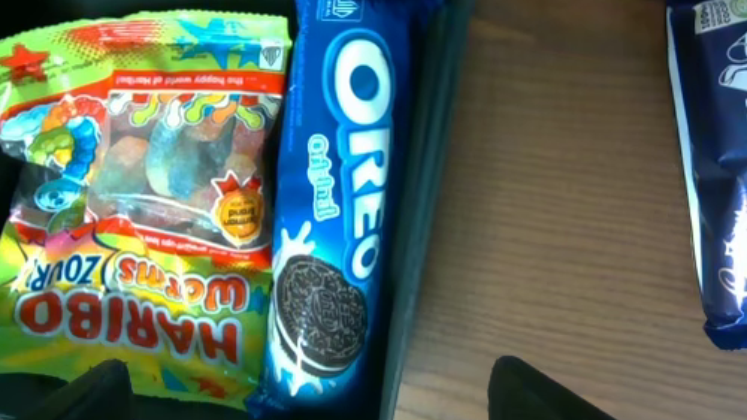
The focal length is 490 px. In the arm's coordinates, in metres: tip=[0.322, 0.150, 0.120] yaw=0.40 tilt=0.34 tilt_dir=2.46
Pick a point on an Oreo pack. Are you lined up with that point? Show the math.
Oreo pack: pixel (333, 207)
Where the gripper would land: (343, 282)
Error right in the image ≈ -0.004 m
Error up in the image ≈ 0.029 m
Image right, in the arm's axes = (cos(yaw), sin(yaw)) = (cos(0.40), sin(0.40)) = (0.921, 0.389)
Image up, in the arm's axes = (-sin(yaw), cos(yaw)) = (-0.389, 0.921)
Move = error right · image right + error up · image up = -0.004 · (0.921, 0.389) + 0.029 · (-0.389, 0.921) = (-0.015, 0.025) m
Target = tip + move = (0.322, 0.150) + (-0.015, 0.025) = (0.307, 0.175) m
Length of the move = √((-0.015)² + 0.025²) = 0.029 m
Lined up (within 0.02 m)? 0.029 ≥ 0.02, so no
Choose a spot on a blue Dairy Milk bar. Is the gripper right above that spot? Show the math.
Blue Dairy Milk bar: pixel (734, 147)
Where the gripper would land: (343, 282)
Error right in the image ≈ 0.137 m
Error up in the image ≈ 0.051 m
Image right, in the arm's axes = (cos(yaw), sin(yaw)) = (cos(0.40), sin(0.40)) = (0.921, 0.389)
Image up, in the arm's axes = (-sin(yaw), cos(yaw)) = (-0.389, 0.921)
Move = error right · image right + error up · image up = 0.137 · (0.921, 0.389) + 0.051 · (-0.389, 0.921) = (0.106, 0.100) m
Target = tip + move = (0.322, 0.150) + (0.106, 0.100) = (0.428, 0.250) m
Length of the move = √(0.106² + 0.100²) = 0.146 m
Lined up (within 0.02 m)? 0.146 ≥ 0.02, so no
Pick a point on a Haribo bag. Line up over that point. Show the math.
Haribo bag: pixel (121, 207)
Where the gripper would land: (343, 282)
Error right in the image ≈ -0.099 m
Error up in the image ≈ 0.025 m
Image right, in the arm's axes = (cos(yaw), sin(yaw)) = (cos(0.40), sin(0.40)) = (0.921, 0.389)
Image up, in the arm's axes = (-sin(yaw), cos(yaw)) = (-0.389, 0.921)
Move = error right · image right + error up · image up = -0.099 · (0.921, 0.389) + 0.025 · (-0.389, 0.921) = (-0.101, -0.015) m
Target = tip + move = (0.322, 0.150) + (-0.101, -0.015) = (0.221, 0.135) m
Length of the move = √((-0.101)² + (-0.015)²) = 0.102 m
Lined up before the move (within 0.02 m)? 0.102 ≥ 0.02, so no
